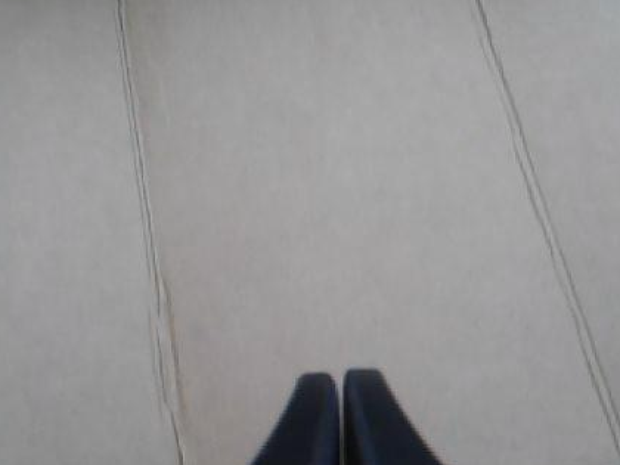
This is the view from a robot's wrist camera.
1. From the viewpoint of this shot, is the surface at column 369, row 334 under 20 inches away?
Yes
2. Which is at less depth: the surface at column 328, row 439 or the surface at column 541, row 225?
surface at column 328, row 439
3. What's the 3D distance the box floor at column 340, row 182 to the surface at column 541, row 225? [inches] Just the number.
4
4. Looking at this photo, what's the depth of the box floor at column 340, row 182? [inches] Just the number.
13
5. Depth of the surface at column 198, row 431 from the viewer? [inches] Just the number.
12
